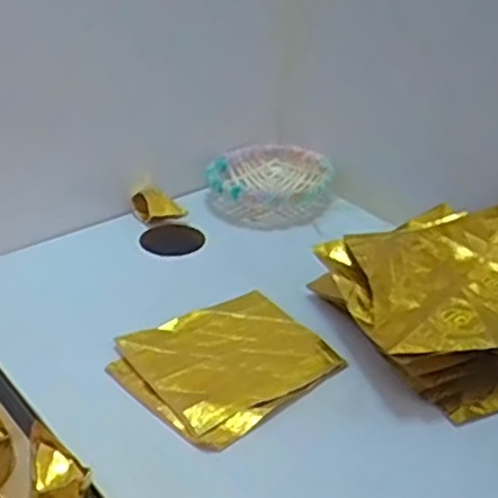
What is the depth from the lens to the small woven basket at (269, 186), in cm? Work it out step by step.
Edge pixels: (205, 181), (333, 181)
Real size parallel to the image plane ≈ 12.8 cm
Size in the image = 333 - 205 = 128 px
Focal length ≈ 720 px
Depth = focal length · real size / size in the image = 720 · 12.8 / 128 = 72.0 cm
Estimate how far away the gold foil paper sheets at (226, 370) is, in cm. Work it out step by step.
Edge pixels: (106, 370), (347, 364)
Real size parallel to the image plane ≈ 17.1 cm
Size in the image = √((347 - 106)² + (370 - 364)²) = 241 px
Depth = focal length · real size / size in the image = 720 · 17.1 / 241 = 51.1 cm
